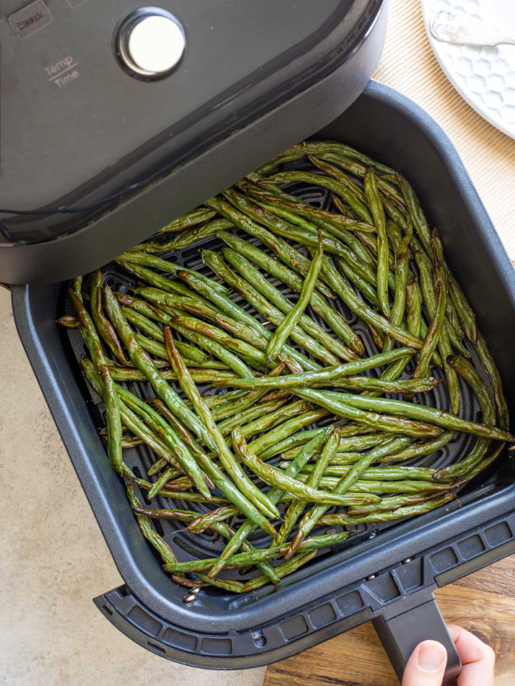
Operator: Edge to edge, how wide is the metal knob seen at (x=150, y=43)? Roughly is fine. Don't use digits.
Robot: thirty-two millimetres
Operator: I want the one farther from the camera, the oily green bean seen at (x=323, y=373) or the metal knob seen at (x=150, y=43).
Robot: the oily green bean
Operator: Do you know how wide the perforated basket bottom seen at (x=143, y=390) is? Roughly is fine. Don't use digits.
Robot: two hundred forty-eight millimetres
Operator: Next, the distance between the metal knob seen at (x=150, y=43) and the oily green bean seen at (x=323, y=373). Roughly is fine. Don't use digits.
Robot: two hundred ten millimetres
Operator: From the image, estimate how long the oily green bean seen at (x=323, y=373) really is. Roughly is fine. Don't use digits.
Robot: one hundred seventeen millimetres
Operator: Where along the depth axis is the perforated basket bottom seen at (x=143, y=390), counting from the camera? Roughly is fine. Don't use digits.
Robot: four hundred seventy-one millimetres
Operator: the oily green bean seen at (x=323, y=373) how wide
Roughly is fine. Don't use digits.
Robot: nine millimetres
